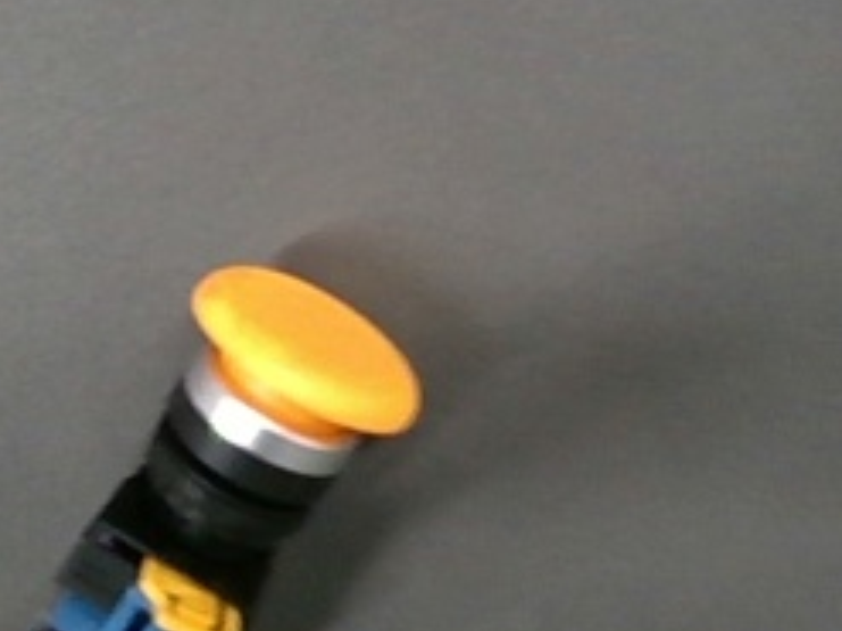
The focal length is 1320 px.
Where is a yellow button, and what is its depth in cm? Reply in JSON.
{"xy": [305, 356], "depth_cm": 20.0}
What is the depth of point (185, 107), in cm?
22.0
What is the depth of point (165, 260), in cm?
22.6
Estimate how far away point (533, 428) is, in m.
0.225
